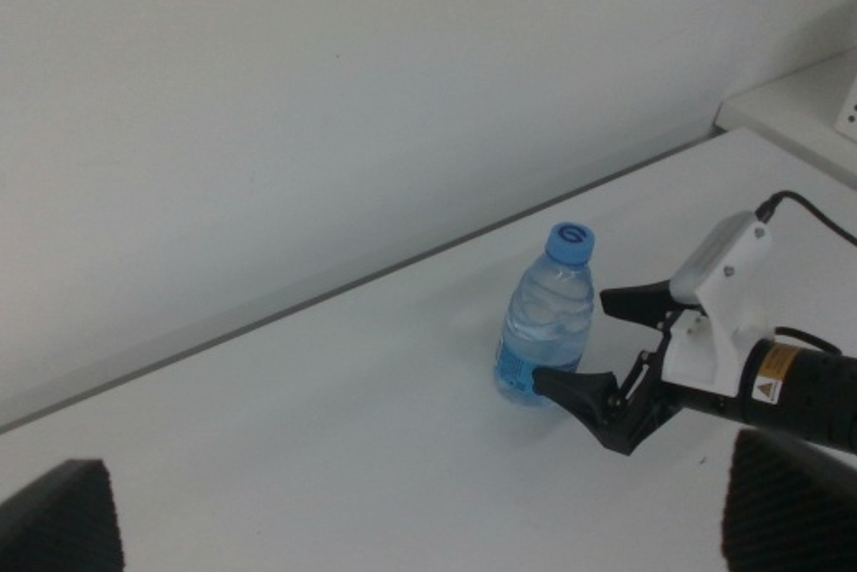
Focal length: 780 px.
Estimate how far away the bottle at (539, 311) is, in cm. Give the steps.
True size ~ 5.9 cm
Edge pixels: (510, 305), (589, 323)
Size in pixels = sqrt((589 - 510)**2 + (323 - 305)**2) = 81 px
Distance = focal length * true size / size in pixels = 780 * 5.9 / 81 = 56.8 cm
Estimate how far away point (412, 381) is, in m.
0.653
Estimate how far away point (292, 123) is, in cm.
63.3
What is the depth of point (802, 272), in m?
0.755
